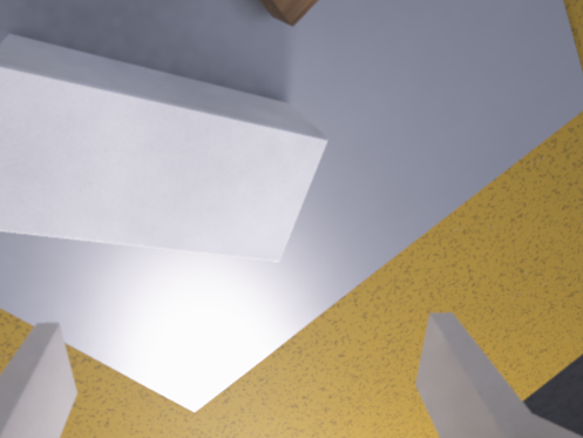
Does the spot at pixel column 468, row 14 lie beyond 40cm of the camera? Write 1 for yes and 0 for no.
0
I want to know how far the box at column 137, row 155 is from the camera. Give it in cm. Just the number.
15.8
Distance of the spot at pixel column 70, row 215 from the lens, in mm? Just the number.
160
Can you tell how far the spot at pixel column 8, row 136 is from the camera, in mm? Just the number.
140
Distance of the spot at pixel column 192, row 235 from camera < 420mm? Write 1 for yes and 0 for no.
1
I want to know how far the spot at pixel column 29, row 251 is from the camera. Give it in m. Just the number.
0.209
